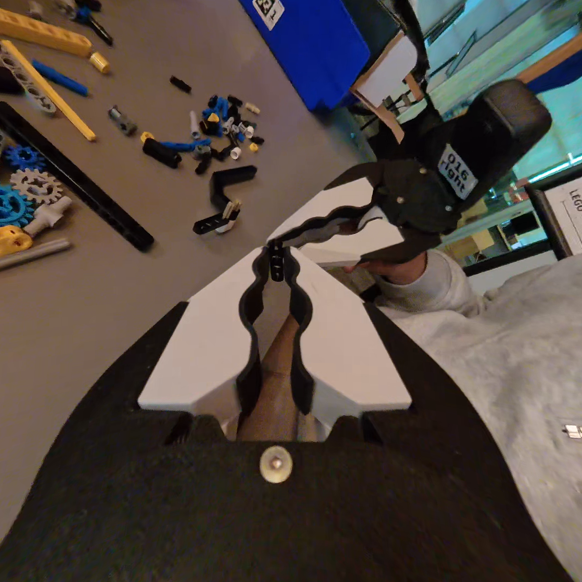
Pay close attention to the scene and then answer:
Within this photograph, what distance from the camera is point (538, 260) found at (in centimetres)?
62.1

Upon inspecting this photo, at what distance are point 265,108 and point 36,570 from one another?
1.198 ft

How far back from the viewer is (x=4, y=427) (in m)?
0.094

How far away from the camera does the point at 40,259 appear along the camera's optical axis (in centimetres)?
11.4

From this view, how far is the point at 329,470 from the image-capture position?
5.2cm

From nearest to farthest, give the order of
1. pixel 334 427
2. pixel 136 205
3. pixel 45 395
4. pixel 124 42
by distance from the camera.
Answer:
1. pixel 334 427
2. pixel 45 395
3. pixel 136 205
4. pixel 124 42

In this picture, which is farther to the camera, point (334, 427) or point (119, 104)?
point (119, 104)

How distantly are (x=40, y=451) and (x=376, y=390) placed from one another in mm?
118

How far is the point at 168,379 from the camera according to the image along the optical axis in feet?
0.228

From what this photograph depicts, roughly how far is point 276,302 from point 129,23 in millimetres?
241

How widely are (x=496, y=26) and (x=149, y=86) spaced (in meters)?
7.178

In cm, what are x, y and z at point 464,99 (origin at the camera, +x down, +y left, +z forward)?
(-313.6, -279.4, 444.2)

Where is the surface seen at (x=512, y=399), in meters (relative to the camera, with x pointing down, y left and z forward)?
(0.069, -0.142, 0.189)

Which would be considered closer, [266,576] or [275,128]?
[266,576]

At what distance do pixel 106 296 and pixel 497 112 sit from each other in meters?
0.236

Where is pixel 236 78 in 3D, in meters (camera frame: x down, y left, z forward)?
(-0.228, 0.059, 0.280)

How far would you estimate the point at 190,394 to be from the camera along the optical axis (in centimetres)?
6.6

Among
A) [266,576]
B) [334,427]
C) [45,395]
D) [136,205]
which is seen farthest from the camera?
[136,205]

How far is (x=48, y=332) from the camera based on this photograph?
0.109 meters

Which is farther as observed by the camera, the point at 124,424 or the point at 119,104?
the point at 119,104

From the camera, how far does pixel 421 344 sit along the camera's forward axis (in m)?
0.246

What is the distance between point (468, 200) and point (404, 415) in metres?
0.228

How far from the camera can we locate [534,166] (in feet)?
15.350
